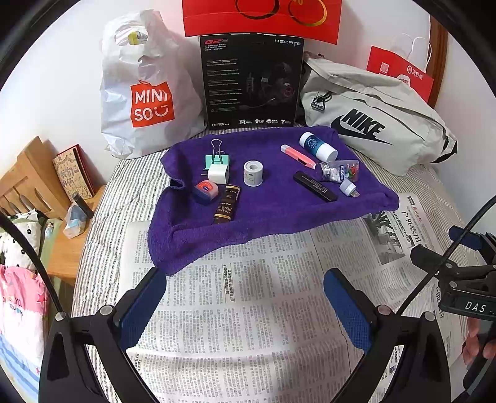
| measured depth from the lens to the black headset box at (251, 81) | 12.8 in |
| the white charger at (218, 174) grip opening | 1.3 in |
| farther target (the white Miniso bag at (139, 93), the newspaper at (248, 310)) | the white Miniso bag |
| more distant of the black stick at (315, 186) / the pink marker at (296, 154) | the pink marker |
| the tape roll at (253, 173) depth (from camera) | 10.9 in |
